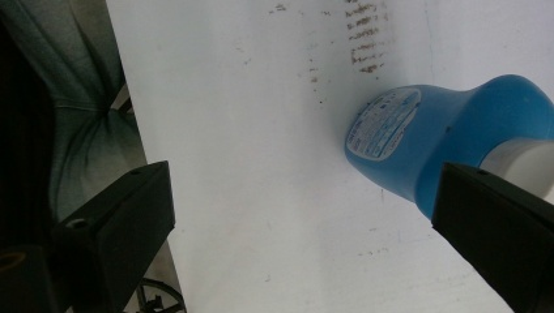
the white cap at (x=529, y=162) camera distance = 12 centimetres
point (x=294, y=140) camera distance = 29 centimetres
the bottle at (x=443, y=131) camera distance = 15 centimetres
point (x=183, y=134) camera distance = 29 centimetres
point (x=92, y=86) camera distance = 43 centimetres
